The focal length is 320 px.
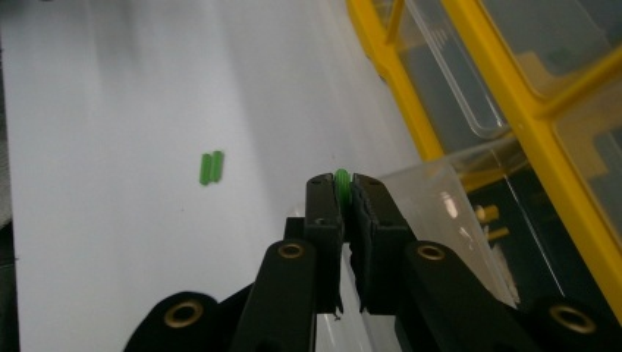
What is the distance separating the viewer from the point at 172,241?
0.241m

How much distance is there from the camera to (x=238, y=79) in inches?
11.06

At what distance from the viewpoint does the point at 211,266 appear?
234mm

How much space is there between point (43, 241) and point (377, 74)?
30.1cm

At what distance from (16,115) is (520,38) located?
37.8 centimetres

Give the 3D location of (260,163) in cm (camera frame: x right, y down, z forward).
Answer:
(-4.0, -1.0, 25.6)

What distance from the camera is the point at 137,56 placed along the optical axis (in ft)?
0.965

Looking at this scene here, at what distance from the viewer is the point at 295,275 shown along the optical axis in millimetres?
63

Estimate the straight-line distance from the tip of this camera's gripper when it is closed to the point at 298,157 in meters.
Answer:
0.147

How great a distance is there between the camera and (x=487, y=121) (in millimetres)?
153

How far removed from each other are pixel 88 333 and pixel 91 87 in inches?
8.10

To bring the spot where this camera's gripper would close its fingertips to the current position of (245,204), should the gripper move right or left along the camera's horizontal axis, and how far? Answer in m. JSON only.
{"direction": "left", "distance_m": 0.059}

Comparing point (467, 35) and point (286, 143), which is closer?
point (467, 35)

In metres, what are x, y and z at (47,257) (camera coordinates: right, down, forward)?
(-0.201, 0.062, 0.241)

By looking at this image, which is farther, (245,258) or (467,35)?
(245,258)

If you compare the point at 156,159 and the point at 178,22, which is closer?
the point at 156,159

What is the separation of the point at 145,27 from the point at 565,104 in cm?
33.5

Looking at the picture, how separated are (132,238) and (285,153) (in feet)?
0.440

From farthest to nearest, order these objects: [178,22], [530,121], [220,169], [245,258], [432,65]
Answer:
[178,22]
[220,169]
[245,258]
[432,65]
[530,121]

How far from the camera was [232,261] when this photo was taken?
23.4 centimetres

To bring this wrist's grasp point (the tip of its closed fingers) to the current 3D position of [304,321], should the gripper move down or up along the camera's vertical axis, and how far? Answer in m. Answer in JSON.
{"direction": "down", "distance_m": 0.017}

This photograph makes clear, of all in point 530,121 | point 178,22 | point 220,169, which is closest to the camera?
point 530,121

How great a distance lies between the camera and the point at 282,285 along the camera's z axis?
0.060 metres

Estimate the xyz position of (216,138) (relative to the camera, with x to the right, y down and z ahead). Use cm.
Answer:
(-7.8, -3.1, 26.5)

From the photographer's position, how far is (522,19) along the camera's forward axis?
0.432 ft

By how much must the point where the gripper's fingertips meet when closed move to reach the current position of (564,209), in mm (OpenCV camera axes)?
(93, 7, 14)
